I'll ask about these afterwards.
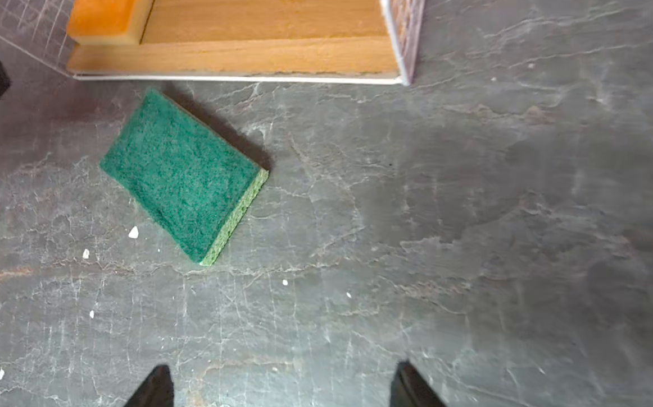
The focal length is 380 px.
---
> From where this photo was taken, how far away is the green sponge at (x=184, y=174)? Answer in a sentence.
It's about 24.0 cm away.
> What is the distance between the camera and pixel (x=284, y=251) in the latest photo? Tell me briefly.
23.3 cm, roughly.
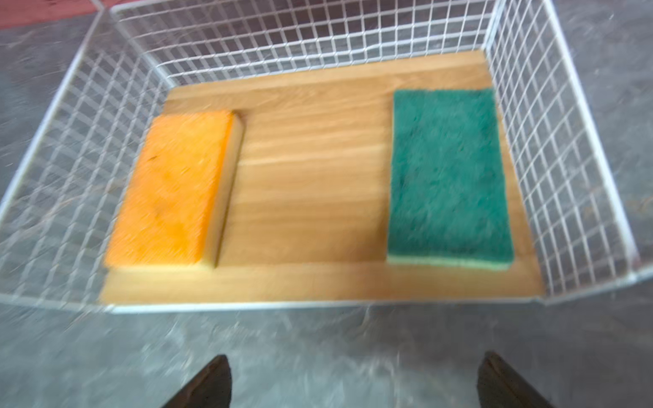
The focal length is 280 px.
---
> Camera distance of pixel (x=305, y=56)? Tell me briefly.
About 25.5 cm from the camera.
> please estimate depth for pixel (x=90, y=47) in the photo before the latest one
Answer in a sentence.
That's 30.2 cm.
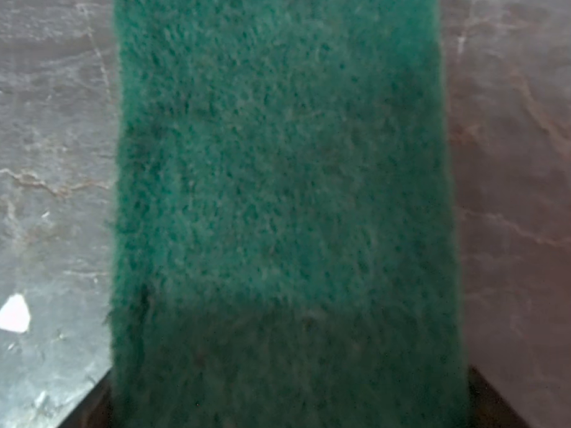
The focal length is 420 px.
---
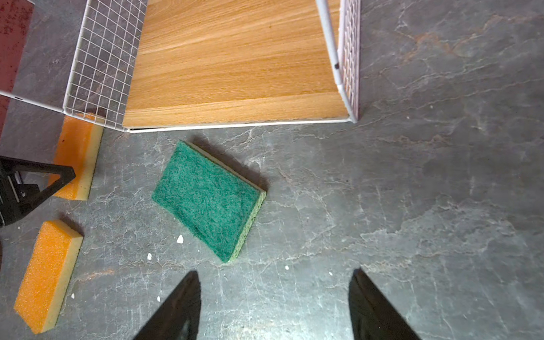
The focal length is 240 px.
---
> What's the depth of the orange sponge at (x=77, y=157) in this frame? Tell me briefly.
34.6 cm.
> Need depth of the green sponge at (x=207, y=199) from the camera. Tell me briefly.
Roughly 24.6 cm.
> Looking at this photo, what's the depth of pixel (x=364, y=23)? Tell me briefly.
Depth: 22.3 cm.
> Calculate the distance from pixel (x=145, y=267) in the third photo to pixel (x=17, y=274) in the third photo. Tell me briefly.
roughly 3.5 cm
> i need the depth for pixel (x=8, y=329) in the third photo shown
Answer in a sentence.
That's 10.6 cm.
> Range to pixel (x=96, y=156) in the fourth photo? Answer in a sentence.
Pixel (x=96, y=156) in the fourth photo sits about 35.8 cm away.
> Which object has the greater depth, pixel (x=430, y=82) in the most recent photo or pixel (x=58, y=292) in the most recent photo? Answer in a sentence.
Pixel (x=58, y=292) in the most recent photo is more distant.
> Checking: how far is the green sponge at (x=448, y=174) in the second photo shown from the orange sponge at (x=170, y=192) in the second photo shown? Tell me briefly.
18.9 cm or so.
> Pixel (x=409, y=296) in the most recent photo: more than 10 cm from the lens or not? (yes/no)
Yes
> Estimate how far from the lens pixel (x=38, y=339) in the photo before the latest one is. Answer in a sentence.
It's about 10.6 cm away.
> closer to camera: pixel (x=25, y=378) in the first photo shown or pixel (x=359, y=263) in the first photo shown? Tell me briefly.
Closer: pixel (x=359, y=263) in the first photo shown
